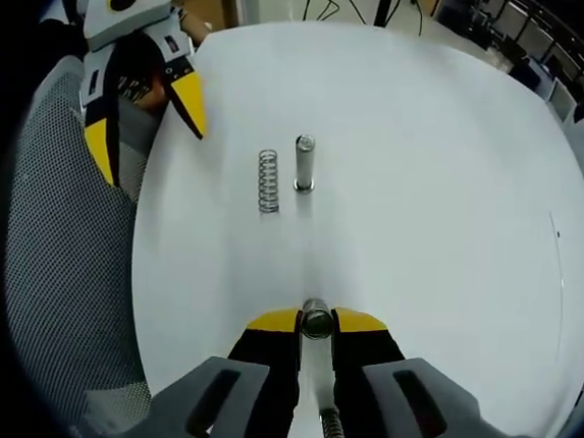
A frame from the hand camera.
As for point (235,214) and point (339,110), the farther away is point (339,110).
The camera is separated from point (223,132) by 198 millimetres.
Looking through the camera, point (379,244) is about 156 millimetres away.
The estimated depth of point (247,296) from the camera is 148 millimetres.
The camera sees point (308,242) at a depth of 159 millimetres.
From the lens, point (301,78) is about 224 millimetres away.
